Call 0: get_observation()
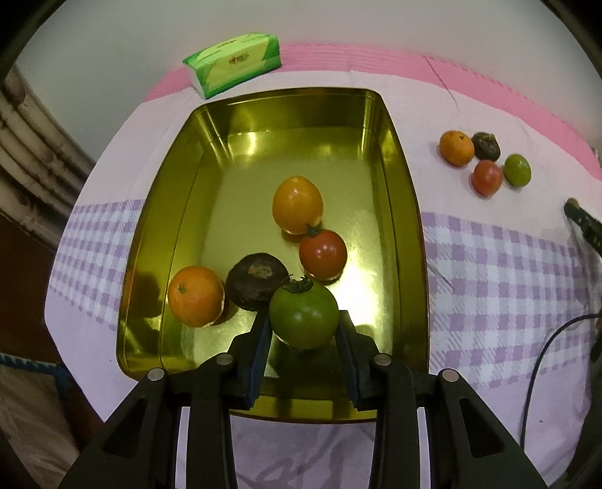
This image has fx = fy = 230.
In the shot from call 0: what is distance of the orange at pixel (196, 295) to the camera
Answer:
Around 12.7 cm
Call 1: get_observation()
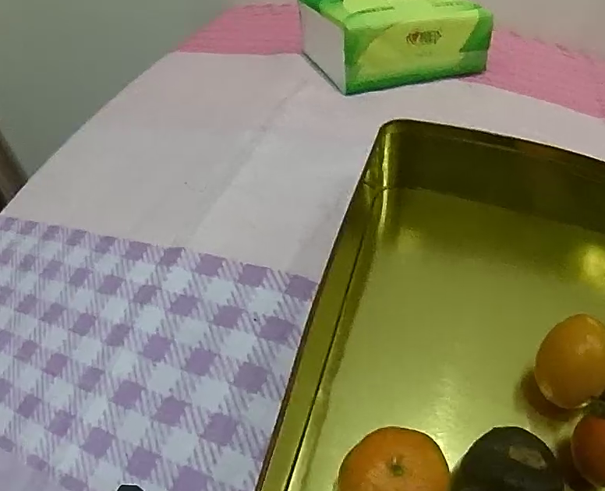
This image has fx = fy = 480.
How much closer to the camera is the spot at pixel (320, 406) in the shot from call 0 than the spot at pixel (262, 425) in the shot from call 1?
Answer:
7.8 cm
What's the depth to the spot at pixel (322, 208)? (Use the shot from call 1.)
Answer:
Around 27.0 cm
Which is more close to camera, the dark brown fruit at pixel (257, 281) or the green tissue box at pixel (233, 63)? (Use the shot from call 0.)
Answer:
The dark brown fruit
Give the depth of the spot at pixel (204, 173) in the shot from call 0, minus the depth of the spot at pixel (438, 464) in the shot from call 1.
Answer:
5.6 cm
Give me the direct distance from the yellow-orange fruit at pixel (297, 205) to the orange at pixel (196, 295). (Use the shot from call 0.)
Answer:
Around 8.1 cm
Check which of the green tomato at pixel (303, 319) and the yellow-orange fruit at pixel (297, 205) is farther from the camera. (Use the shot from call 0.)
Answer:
The yellow-orange fruit
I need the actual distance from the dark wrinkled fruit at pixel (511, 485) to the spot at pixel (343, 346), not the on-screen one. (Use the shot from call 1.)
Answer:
Around 9.4 cm
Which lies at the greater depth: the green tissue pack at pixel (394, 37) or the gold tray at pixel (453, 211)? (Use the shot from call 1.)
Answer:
The green tissue pack
